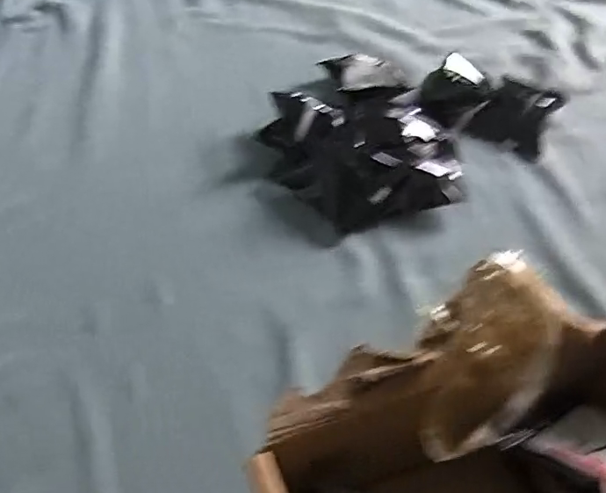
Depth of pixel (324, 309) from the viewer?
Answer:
around 28.6 centimeters
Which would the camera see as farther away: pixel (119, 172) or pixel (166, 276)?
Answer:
pixel (119, 172)
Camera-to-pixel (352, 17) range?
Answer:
around 50.2 centimeters
